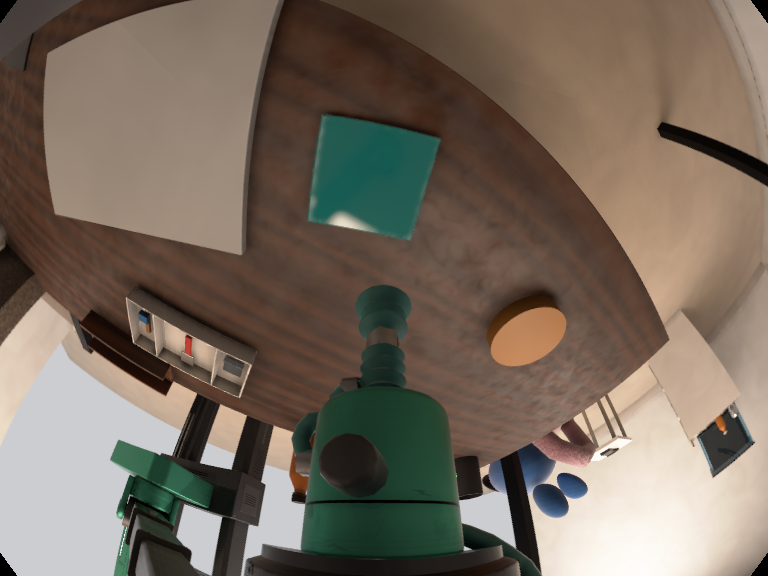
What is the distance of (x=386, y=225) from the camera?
0.279 metres

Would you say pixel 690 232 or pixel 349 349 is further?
pixel 690 232

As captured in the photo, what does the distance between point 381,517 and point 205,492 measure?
0.992 m

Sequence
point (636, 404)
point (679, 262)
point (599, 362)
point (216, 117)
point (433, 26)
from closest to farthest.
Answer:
point (216, 117), point (599, 362), point (433, 26), point (679, 262), point (636, 404)

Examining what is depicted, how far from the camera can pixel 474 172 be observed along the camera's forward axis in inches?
9.89

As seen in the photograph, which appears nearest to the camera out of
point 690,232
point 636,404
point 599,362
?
point 599,362

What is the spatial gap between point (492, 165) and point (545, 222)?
96mm

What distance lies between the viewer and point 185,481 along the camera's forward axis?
541 millimetres

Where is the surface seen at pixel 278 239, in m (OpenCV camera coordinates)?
(-0.118, -0.054, 0.296)

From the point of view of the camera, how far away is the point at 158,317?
329 millimetres

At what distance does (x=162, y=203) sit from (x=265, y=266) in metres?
0.154

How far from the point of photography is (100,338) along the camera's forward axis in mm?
352

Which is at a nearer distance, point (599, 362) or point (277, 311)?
point (277, 311)

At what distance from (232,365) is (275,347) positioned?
0.092 meters

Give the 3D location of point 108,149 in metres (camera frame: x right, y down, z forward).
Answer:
(-0.338, -0.170, 0.194)

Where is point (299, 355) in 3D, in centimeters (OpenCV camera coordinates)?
(-13.0, 10.4, 41.2)

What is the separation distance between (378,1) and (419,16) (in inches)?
5.90

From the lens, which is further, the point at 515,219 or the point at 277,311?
the point at 277,311

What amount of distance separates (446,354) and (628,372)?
1.734ft

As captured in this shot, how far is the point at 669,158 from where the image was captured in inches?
31.43

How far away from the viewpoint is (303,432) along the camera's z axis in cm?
7.9

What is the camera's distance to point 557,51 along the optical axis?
2.106 ft

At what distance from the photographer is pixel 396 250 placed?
1.001 ft
